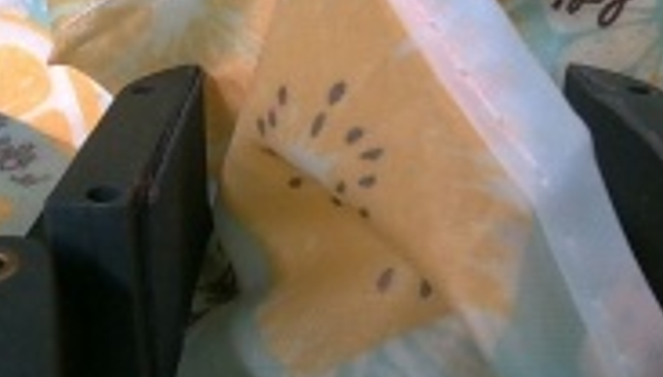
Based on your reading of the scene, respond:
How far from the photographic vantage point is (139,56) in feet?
0.287

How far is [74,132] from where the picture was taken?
91 millimetres

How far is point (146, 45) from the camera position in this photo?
87 mm

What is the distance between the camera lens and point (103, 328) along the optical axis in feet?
0.207

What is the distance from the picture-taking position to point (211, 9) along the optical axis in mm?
87

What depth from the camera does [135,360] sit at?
0.064 metres
